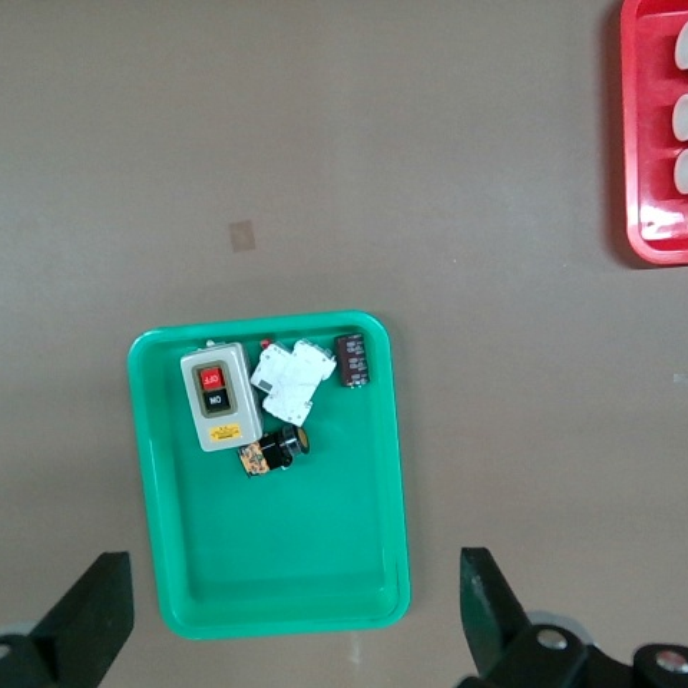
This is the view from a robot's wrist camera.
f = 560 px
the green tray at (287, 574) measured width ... 26.3 centimetres.
